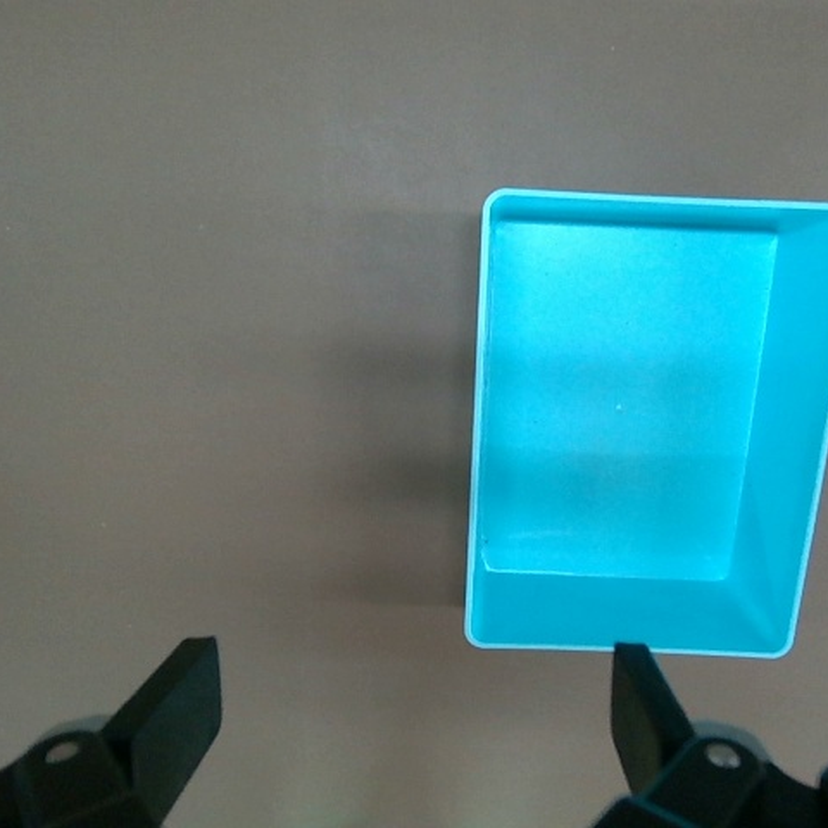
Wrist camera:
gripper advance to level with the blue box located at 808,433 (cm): 29.1
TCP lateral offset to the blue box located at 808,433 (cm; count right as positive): +24.7
